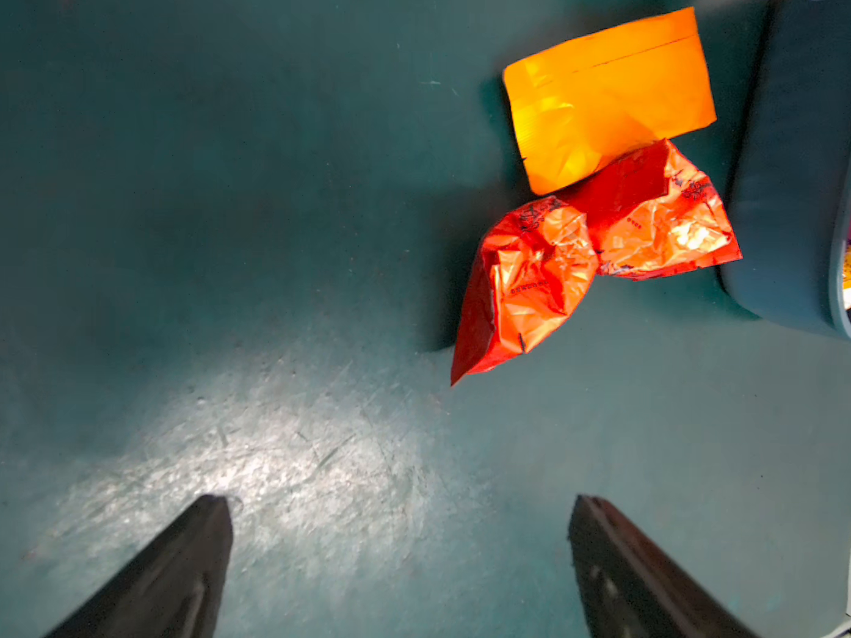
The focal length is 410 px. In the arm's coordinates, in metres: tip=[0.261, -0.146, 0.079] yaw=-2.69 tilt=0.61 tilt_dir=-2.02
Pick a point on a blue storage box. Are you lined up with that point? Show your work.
Blue storage box: at (793, 157)
Going straight down, the gripper lands at: (314, 415)
Error right in the image ≈ 0.277 m
Error up in the image ≈ 0.110 m
Image right, in the arm's axes = (cos(yaw), sin(yaw)) = (cos(-2.69), sin(-2.69)) = (-0.900, -0.436)
Image up, in the arm's axes = (-sin(yaw), cos(yaw)) = (0.436, -0.900)
Move = error right · image right + error up · image up = 0.277 · (-0.900, -0.436) + 0.110 · (0.436, -0.900) = (-0.201, -0.220) m
Goal = tip + move = (0.261, -0.146) + (-0.201, -0.220) = (0.060, -0.366) m
Length of the move = √((-0.201)² + (-0.220)²) = 0.298 m
Lined up (within 0.02 m)? 0.298 ≥ 0.02, so no
